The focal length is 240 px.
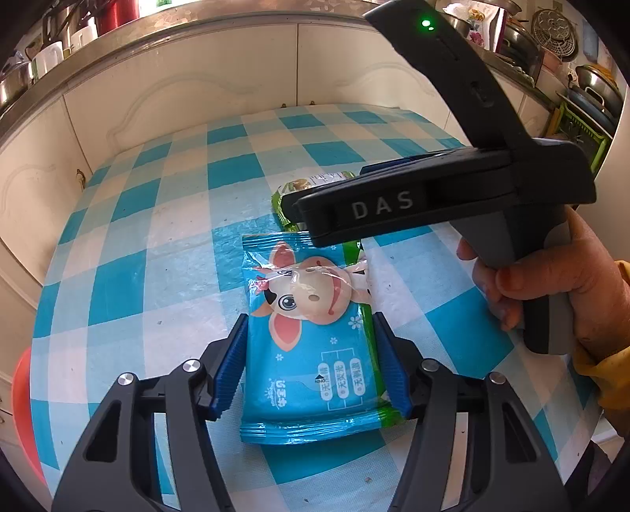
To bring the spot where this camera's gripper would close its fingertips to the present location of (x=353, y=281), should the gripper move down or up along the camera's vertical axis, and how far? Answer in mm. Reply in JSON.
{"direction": "up", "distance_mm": 22}

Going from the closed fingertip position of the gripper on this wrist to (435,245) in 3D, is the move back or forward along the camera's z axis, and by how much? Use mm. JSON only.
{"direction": "forward", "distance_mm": 39}

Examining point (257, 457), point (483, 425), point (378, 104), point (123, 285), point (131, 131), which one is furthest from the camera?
point (378, 104)

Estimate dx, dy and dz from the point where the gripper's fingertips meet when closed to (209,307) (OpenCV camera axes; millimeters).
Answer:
(-60, -5, 2)

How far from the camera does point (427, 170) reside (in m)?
0.07

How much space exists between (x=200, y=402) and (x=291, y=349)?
52mm

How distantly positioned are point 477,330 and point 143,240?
25.5 cm

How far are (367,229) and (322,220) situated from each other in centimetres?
1.6

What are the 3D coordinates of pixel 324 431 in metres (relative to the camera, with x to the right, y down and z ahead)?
(0.006, 0.074, 0.084)

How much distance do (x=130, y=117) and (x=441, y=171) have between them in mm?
432

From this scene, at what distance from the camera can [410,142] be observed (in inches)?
11.60

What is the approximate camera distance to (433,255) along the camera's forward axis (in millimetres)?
163

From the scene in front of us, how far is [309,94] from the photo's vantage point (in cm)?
35.5

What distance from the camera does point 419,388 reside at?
6.6 cm

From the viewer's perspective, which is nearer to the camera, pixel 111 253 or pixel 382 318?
pixel 382 318

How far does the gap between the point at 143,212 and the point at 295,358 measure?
0.19 meters

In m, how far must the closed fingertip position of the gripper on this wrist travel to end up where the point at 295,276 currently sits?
0.03

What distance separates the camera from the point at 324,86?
35.0cm

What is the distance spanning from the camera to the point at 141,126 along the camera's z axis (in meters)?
0.28

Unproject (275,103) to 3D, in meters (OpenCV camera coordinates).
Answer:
(-0.061, -0.264, 0.350)

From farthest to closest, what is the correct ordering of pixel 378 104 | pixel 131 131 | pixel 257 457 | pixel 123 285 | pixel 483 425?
pixel 378 104 > pixel 131 131 > pixel 123 285 > pixel 257 457 > pixel 483 425

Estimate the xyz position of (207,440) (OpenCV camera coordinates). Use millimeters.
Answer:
(-29, 52, 49)

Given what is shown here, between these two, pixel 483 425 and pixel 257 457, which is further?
pixel 257 457

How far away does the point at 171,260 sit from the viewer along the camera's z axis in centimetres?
15.3

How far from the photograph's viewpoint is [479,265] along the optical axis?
11.5 centimetres
